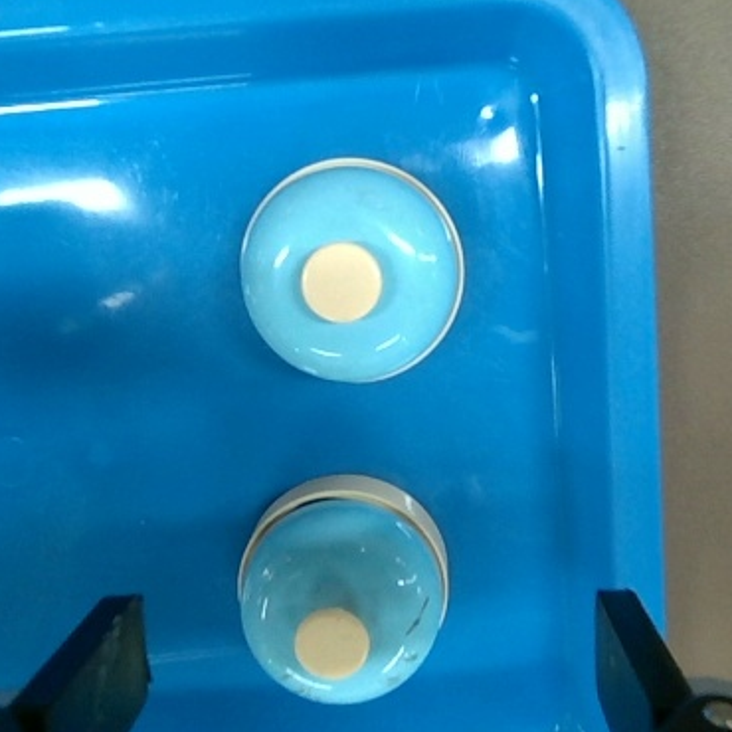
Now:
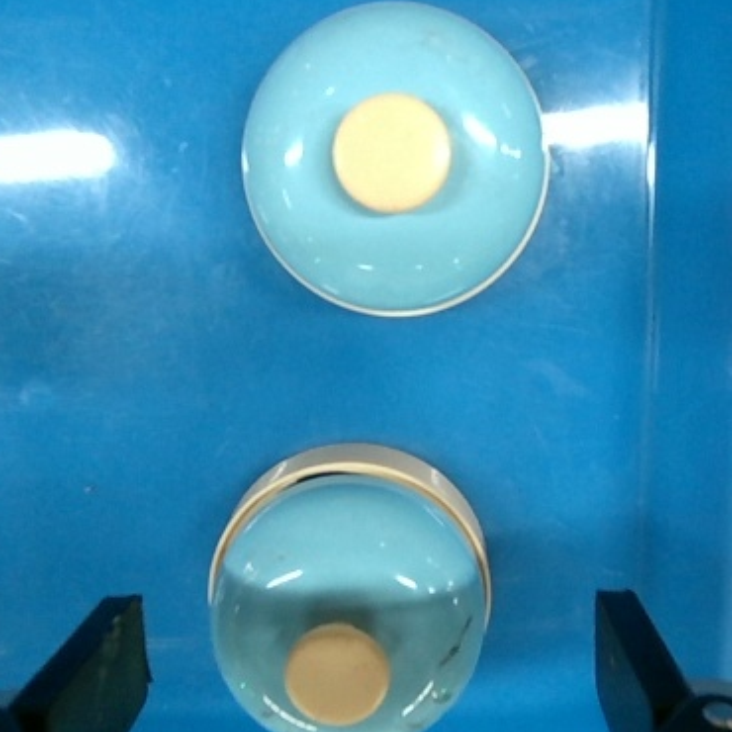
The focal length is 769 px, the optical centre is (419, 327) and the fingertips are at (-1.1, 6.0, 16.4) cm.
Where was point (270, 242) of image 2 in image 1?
[265, 336]
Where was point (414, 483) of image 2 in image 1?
[384, 503]
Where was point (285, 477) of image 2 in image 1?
[290, 503]
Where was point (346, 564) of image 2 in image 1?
[335, 564]
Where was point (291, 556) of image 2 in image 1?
[295, 561]
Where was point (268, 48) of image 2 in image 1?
[255, 189]
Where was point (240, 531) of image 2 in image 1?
[259, 545]
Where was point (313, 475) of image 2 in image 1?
[309, 501]
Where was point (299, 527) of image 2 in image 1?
[300, 539]
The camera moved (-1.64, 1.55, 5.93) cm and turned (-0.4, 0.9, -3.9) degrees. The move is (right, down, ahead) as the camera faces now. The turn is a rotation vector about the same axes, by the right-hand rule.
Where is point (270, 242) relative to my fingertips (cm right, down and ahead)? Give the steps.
Match in image 1: (265, 336)
Lens distortion: small
Without the rotation = (265, 336) rotated by (0.4, -0.9, 3.9) degrees = (252, 320)
Parallax in y = 320 - 242 = 78 px
Pixels from centre = 320 - 327 = -7 px
Depth = (focal length × move down - pixels from centre × move ahead) / parallax = (769 × 1.55 - (-7) × 5.93) / 78 = (1191.95 - (-41.51)) / 78 = 1233.46 / 78 = 15.8 cm
Right of the camera = (x - centre x) × depth / focal length = (270 - 419) × 15.8 / 769 = -3.1 cm
Down from the camera = (y - centre y) × depth / focal length = (242 - 327) × 15.8 / 769 = -1.7 cm
Offset = (right, down, depth) - fingertips = (-3.1, -1.7, 15.8) - (-1.1, 6.0, 16.4) = (-2.0, -7.7, -0.6) cm
Between the fingers? no
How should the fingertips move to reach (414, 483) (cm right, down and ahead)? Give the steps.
Match in image 1: (384, 503)
Lens distortion: small
Without the rotation = (384, 503) rotated by (0.4, -0.9, 3.9) degrees = (360, 494)
Parallax in x = 360 - 414 = -54 px
Pixels from centre = 360 - 419 = -59 px
Depth = (focal length × move right - pixels from centre × move ahead) / parallax = (769 × (-1.64) - (-59) × 5.93) / (-54) = (-1261.16 - (-349.87)) / (-54) = -911.29 / (-54) = 16.9 cm
Right of the camera = (x - centre x) × depth / focal length = (414 - 419) × 16.9 / 769 = -0.1 cm
Down from the camera = (y - centre y) × depth / focal length = (483 - 327) × 16.9 / 769 = 3.4 cm
Offset = (right, down, depth) - fingertips = (-0.1, 3.4, 16.9) - (-1.1, 6.0, 16.4) = (1.0, -2.6, 0.5) cm
Between the fingers? no
